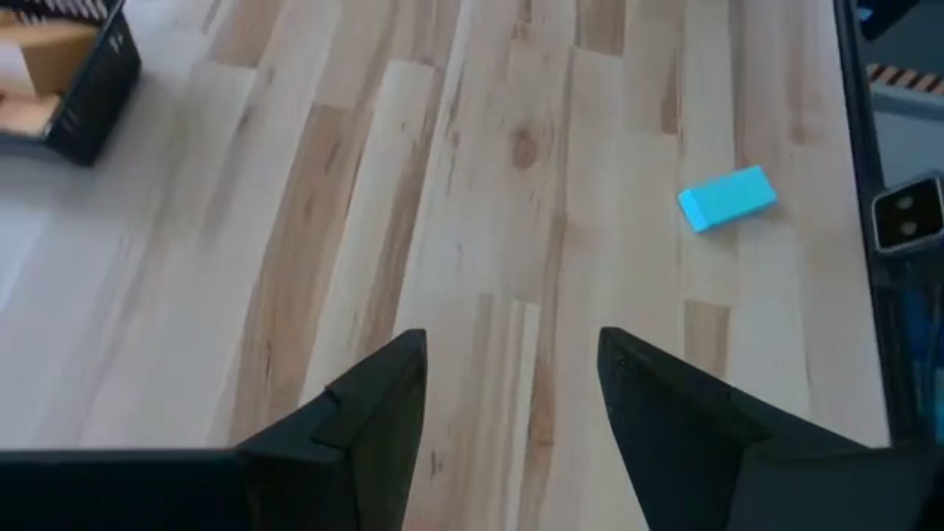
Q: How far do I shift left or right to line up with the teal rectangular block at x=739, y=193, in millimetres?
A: right 171
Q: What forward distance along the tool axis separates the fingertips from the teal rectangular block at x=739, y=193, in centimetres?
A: 22.9
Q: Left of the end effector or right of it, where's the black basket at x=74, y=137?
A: left
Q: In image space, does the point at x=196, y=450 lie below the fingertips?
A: yes
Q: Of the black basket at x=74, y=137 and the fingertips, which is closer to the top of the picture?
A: the black basket at x=74, y=137
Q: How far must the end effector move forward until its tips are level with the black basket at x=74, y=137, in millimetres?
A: 193
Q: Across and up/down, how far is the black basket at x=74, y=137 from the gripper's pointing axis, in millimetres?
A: left 249, up 33
